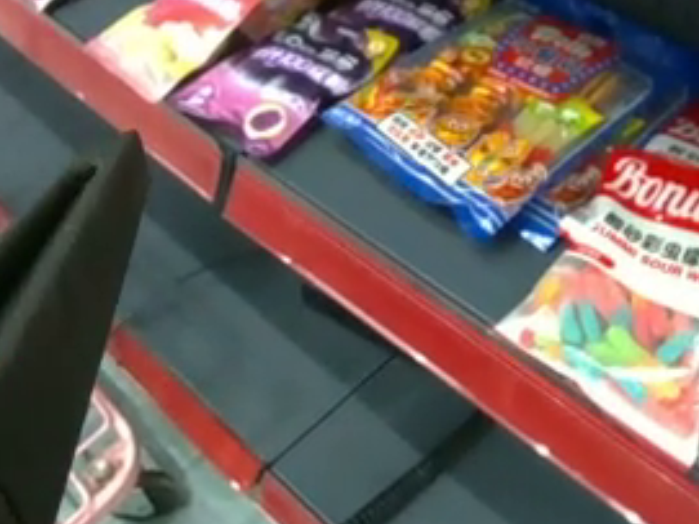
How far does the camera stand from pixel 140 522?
0.993 m

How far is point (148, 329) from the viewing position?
1.038 m

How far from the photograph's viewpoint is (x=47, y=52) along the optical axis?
75.8cm

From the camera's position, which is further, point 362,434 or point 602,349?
point 362,434

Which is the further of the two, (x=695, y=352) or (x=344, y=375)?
(x=344, y=375)

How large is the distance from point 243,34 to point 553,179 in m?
0.293

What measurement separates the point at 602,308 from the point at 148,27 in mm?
439

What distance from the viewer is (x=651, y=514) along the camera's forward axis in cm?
45.3

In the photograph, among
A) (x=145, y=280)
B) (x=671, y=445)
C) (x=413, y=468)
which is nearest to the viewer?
(x=671, y=445)

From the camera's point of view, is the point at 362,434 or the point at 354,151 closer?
the point at 354,151

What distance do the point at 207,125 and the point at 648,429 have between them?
1.205 feet

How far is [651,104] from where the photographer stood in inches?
23.00

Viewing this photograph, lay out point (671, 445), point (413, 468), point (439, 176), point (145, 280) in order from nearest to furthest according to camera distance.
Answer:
1. point (671, 445)
2. point (439, 176)
3. point (413, 468)
4. point (145, 280)

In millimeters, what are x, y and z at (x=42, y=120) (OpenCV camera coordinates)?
(-448, -211, 1284)

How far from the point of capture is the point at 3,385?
3.44 inches

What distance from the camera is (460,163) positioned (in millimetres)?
542

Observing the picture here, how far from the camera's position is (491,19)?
0.643 meters

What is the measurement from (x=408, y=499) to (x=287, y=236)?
40.0 centimetres

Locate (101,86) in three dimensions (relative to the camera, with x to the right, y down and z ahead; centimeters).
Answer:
(-20.0, -14.4, 70.5)

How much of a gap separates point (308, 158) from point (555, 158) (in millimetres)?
172

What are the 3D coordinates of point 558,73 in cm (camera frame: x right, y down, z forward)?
(15.1, -13.4, 59.2)

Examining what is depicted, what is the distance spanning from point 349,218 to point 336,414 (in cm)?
42.0

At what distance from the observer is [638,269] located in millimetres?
483
